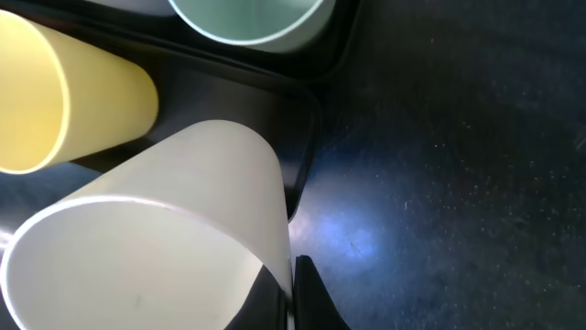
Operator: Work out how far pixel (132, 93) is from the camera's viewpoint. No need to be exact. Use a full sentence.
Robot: Pixel (132, 93) has a depth from the camera of 195 mm.
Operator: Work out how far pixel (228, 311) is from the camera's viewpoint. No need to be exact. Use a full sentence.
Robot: Pixel (228, 311) has a depth from the camera of 109 mm.
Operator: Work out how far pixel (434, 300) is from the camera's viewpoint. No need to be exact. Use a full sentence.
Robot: Pixel (434, 300) has a depth from the camera of 217 mm.
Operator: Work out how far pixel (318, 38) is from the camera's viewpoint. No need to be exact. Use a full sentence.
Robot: Pixel (318, 38) has a depth from the camera of 195 mm.
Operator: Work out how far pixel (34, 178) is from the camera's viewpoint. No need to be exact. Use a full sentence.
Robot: Pixel (34, 178) has a depth from the camera of 260 mm.
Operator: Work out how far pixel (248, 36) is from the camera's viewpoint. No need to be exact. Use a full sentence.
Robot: Pixel (248, 36) has a depth from the camera of 194 mm.
